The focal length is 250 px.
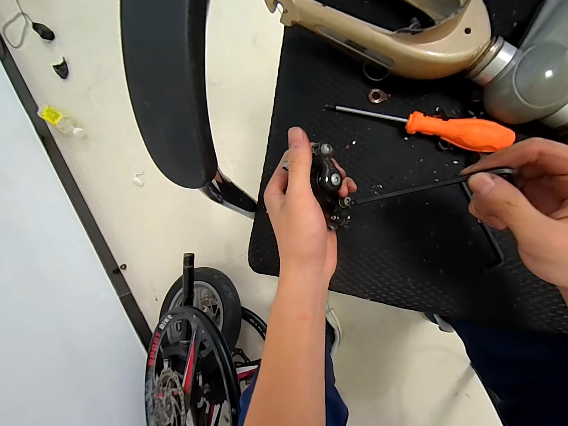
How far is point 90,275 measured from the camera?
0.789m

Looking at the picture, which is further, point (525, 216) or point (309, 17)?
point (309, 17)

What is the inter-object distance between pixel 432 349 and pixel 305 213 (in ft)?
2.537

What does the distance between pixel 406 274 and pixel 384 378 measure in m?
0.629

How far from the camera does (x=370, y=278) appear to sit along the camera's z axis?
0.998 feet

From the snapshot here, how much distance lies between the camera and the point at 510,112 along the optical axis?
0.838 feet

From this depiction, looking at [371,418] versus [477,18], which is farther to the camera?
[371,418]

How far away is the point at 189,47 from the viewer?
0.134 m

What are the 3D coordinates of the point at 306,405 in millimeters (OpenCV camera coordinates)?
(20, 165, 214)

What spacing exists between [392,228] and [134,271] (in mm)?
907

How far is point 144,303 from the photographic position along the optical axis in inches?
34.46

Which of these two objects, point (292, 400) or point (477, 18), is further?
point (477, 18)

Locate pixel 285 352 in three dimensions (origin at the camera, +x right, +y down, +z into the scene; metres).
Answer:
(0.001, 0.122, 0.217)

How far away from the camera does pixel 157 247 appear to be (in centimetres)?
87.1

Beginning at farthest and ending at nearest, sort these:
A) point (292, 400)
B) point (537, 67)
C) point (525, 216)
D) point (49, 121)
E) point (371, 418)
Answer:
point (49, 121)
point (371, 418)
point (537, 67)
point (292, 400)
point (525, 216)

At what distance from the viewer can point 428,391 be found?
0.712 meters

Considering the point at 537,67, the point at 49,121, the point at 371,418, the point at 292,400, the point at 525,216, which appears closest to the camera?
the point at 525,216

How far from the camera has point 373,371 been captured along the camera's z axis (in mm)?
743

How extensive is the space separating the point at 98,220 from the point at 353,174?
0.973 meters

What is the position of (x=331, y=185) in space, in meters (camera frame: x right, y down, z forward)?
(0.041, -0.024, 0.216)

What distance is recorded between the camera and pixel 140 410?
71.2 cm

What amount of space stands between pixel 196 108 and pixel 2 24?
1.496 m

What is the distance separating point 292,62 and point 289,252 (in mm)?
256
